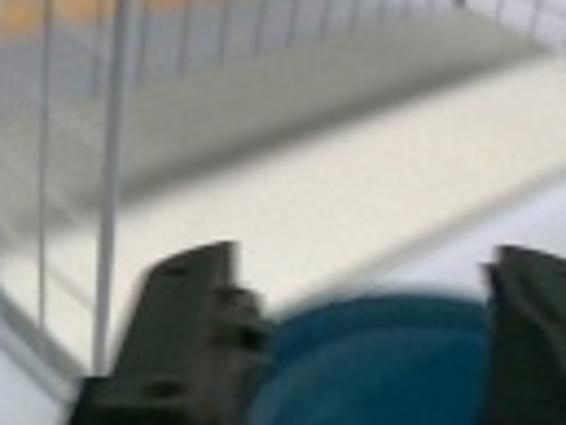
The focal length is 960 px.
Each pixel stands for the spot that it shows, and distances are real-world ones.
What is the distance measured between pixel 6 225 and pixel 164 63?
161 millimetres

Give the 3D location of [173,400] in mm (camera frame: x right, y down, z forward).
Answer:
(-9, 16, 77)

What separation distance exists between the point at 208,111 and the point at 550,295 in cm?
36.1

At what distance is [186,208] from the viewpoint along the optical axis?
1.239 ft

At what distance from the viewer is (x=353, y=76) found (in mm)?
504

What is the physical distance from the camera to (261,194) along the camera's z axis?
0.395m

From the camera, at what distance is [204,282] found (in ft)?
0.326

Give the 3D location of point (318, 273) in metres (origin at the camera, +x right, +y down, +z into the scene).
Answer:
(0.013, 0.024, 0.358)

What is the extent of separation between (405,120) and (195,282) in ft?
1.259

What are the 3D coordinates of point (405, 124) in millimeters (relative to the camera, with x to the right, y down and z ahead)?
(60, -42, 468)

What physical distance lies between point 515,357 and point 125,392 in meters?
0.040

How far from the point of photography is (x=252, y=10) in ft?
1.840

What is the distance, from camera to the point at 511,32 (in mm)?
593

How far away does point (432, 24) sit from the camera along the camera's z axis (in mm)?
585

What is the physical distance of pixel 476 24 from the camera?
59.7 cm

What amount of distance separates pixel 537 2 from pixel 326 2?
162 mm

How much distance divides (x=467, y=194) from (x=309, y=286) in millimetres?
107

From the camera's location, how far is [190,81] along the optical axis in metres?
0.471
